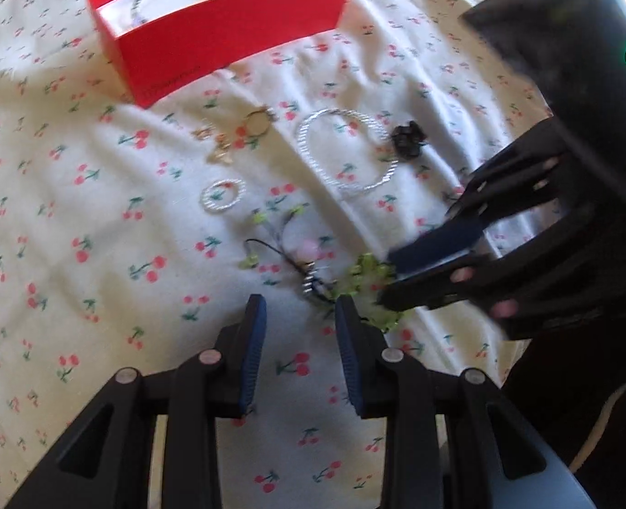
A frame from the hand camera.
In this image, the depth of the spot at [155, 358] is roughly 0.11 meters.
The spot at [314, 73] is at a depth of 0.16 meters.
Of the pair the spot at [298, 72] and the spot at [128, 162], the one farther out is the spot at [298, 72].
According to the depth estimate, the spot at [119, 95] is 0.12 meters from the camera.
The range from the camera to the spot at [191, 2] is 0.12 meters.
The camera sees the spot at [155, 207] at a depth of 0.12 meters.
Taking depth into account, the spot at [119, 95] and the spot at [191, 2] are 0.08 meters apart.
